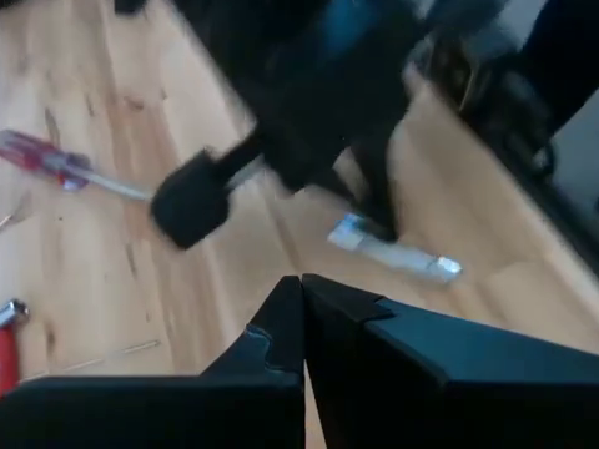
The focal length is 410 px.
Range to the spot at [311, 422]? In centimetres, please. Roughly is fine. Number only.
21
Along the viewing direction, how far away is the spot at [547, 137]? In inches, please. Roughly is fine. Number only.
10
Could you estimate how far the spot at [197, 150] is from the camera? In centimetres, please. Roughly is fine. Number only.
32
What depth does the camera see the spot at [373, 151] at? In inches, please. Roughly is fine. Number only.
8
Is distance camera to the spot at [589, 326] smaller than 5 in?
no
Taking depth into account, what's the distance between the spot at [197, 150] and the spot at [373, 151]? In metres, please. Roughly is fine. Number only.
0.17
